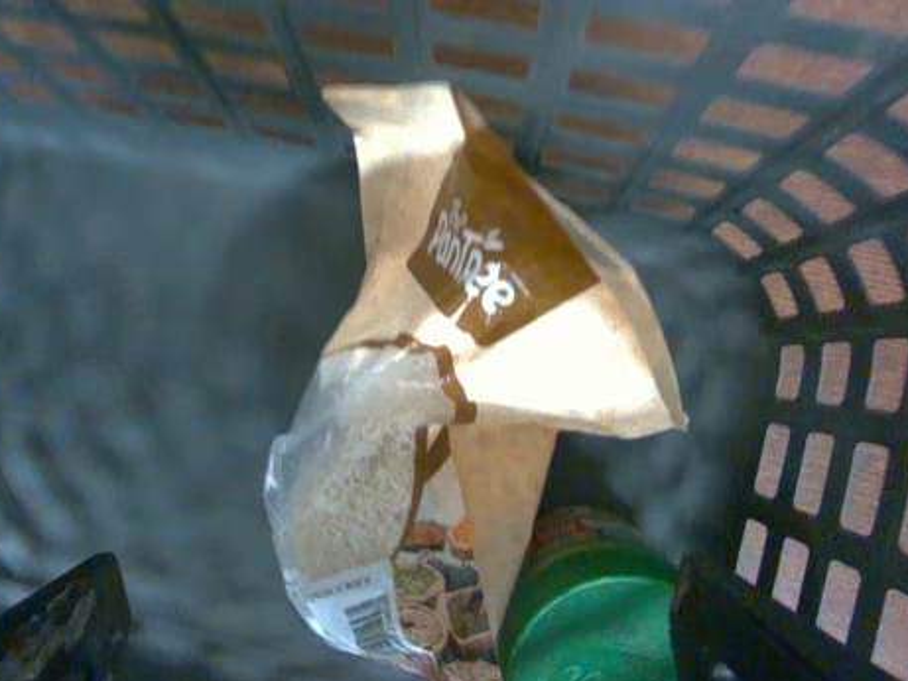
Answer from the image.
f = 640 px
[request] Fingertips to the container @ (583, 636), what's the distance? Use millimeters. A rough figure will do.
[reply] ~110 mm.
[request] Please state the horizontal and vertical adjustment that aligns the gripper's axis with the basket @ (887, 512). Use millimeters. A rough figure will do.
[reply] Right: 137 mm, down: 46 mm.
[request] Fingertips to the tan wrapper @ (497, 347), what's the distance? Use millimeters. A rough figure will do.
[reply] ~91 mm.
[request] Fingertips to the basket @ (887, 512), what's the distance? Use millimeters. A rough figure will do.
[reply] ~162 mm.
